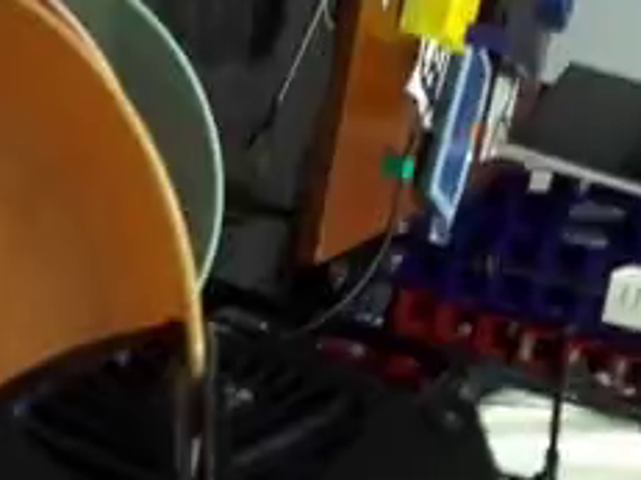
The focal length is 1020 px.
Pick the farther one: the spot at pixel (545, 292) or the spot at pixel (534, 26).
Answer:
Of the pair the spot at pixel (545, 292) and the spot at pixel (534, 26), the one farther out is the spot at pixel (545, 292).
